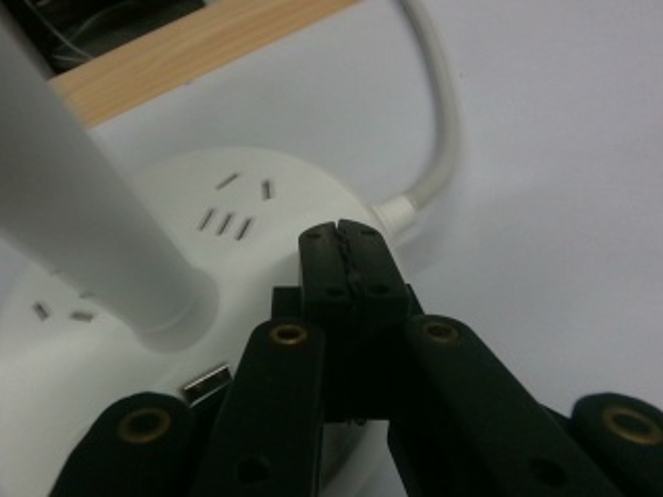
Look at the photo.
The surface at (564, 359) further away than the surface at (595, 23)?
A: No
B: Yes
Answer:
A
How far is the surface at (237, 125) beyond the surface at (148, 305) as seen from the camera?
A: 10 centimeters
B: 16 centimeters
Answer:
A
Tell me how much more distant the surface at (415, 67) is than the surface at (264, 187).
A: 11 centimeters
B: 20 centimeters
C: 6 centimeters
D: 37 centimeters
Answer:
C
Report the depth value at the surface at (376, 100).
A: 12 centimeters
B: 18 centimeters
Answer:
B
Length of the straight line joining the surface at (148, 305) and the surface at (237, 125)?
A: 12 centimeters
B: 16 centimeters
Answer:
A
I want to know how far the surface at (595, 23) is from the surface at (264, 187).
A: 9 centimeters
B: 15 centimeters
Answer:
B
